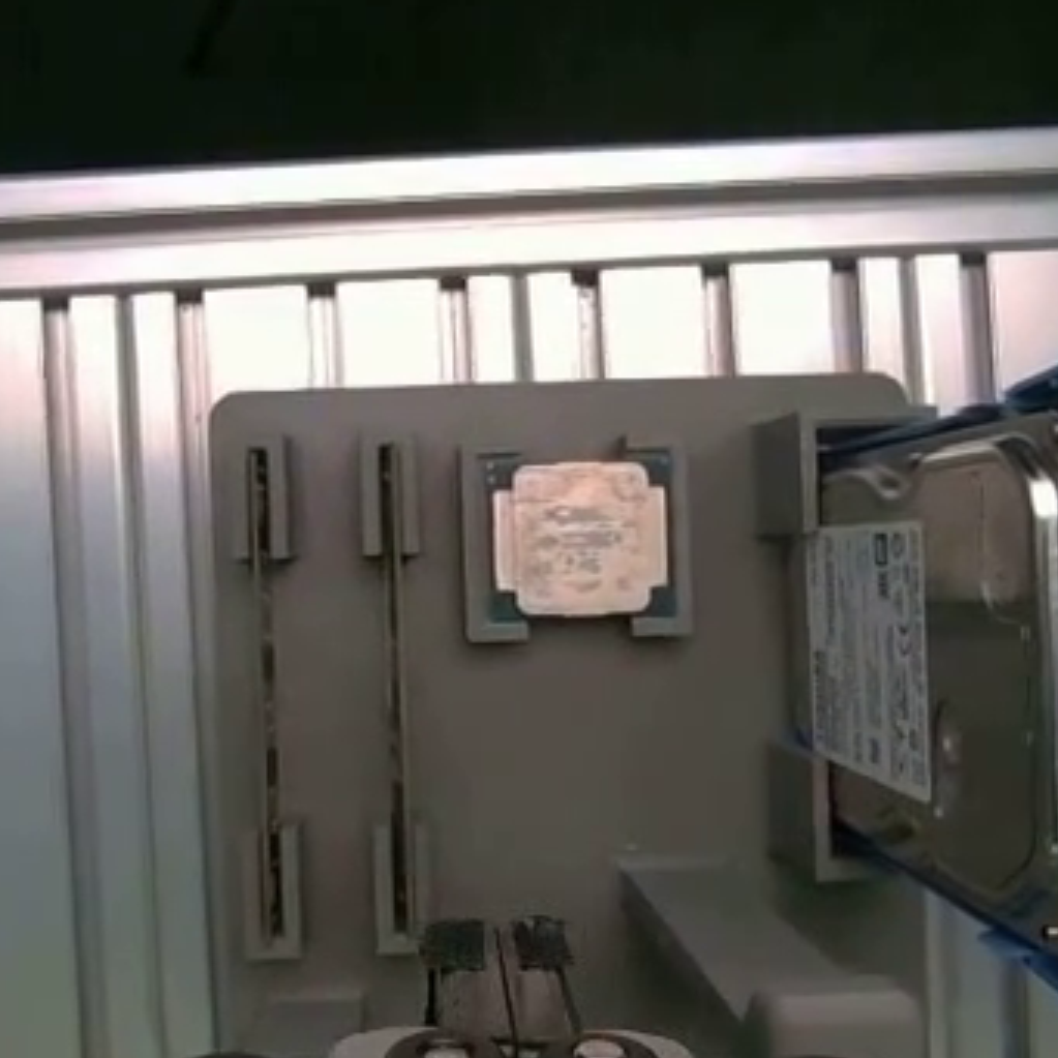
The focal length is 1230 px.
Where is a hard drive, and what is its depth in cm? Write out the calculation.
Location: (991, 712)
Edges: (985, 417), (1006, 929)
Apparent span = √((1006 - 985)² + (929 - 417)²) = 512 px
Physical span ≈ 10.1 cm
Distance from the camera = focal length × physical span / apparent span = 1230 × 10.1 / 512 = 24.3 cm
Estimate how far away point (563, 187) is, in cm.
37.0
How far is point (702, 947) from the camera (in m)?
0.284
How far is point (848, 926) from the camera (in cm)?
36.0
